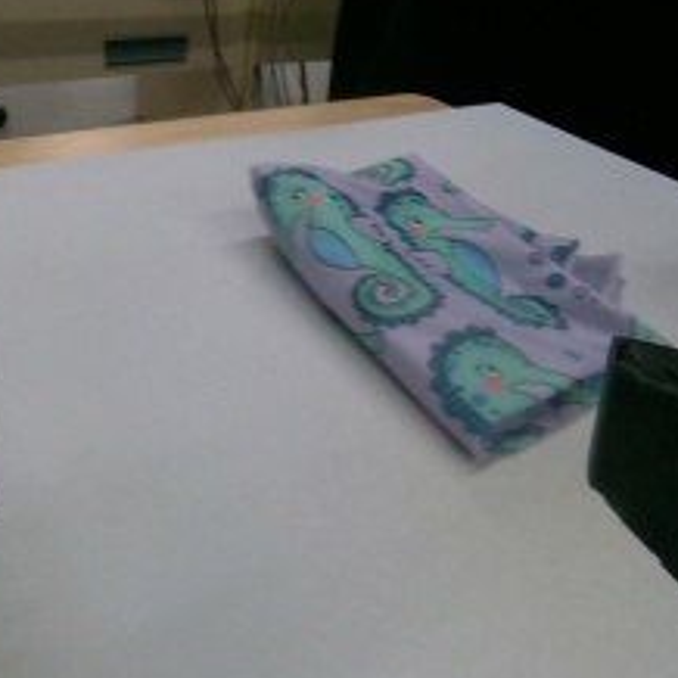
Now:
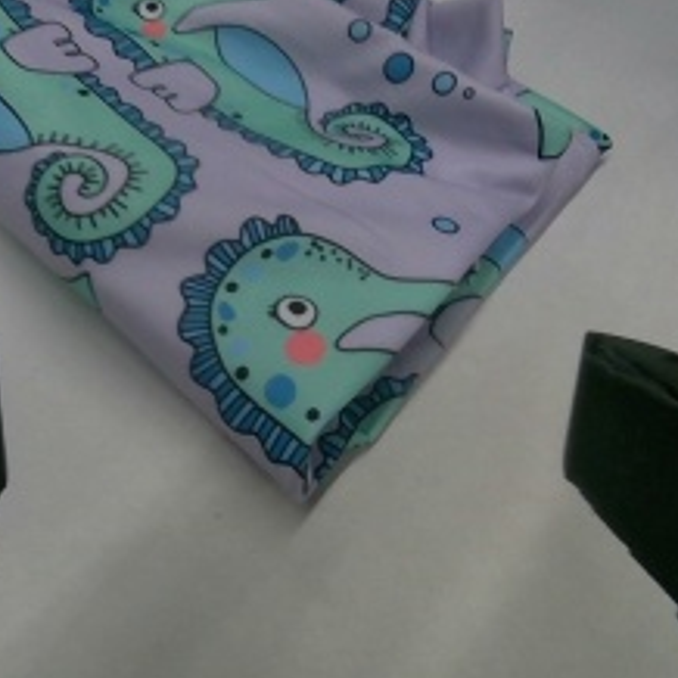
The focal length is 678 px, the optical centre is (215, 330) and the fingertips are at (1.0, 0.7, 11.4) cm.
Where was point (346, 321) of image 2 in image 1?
[516, 380]
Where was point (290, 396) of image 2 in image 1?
[484, 402]
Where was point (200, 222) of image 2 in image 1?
[444, 321]
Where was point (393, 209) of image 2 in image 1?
[545, 342]
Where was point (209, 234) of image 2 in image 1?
[448, 327]
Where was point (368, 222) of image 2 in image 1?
[532, 343]
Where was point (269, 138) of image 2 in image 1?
[479, 296]
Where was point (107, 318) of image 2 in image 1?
[378, 357]
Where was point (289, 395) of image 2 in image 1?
[484, 401]
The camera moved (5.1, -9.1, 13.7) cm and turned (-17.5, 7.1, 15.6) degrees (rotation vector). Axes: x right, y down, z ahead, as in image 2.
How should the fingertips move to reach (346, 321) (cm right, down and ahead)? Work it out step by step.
Match in image 1: (516, 380)
Lens distortion: small
Without the rotation = (516, 380) rotated by (17.5, -7.1, -15.6) degrees = (405, 102)
Parallax in y = 102 − 321 = -219 px
Pixels from centre = 102 − 330 = -228 px
Depth = (focal length × move down − pixels from centre × move ahead) / parallax = (678 × (-9.1) − (-228) × 13.7) / (-219) = (-6169.8 − (-3123.6)) / (-219) = -3046.2 / (-219) = 13.9 cm
Right of the camera = (x − centre x) × depth / focal length = (346 − 215) × 13.9 / 678 = 2.7 cm
Down from the camera = (y − centre y) × depth / focal length = (321 − 330) × 13.9 / 678 = -0.2 cm
Offset = (right, down, depth) − fingertips = (2.7, -0.2, 13.9) − (1.0, 0.7, 11.4) = (1.7, -0.9, 2.5) cm
Between the fingers? no
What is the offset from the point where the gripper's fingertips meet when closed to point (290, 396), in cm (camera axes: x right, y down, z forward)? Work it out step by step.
Match in image 1: (484, 402)
Lens distortion: small
Without the rotation = (484, 402) rotated by (17.5, -7.1, -15.6) degrees = (379, 133)
Parallax in y = 133 − 396 = -263 px
Pixels from centre = 133 − 330 = -197 px
Depth = (focal length × move down − pixels from centre × move ahead) / parallax = (678 × (-9.1) − (-197) × 13.7) / (-263) = (-6169.8 − (-2698.9)) / (-263) = -3470.9 / (-263) = 13.2 cm
Right of the camera = (x − centre x) × depth / focal length = (290 − 215) × 13.2 / 678 = 1.5 cm
Down from the camera = (y − centre y) × depth / focal length = (396 − 330) × 13.2 / 678 = 1.3 cm
Offset = (right, down, depth) − fingertips = (1.5, 1.3, 13.2) − (1.0, 0.7, 11.4) = (0.5, 0.6, 1.8) cm
Between the fingers? no
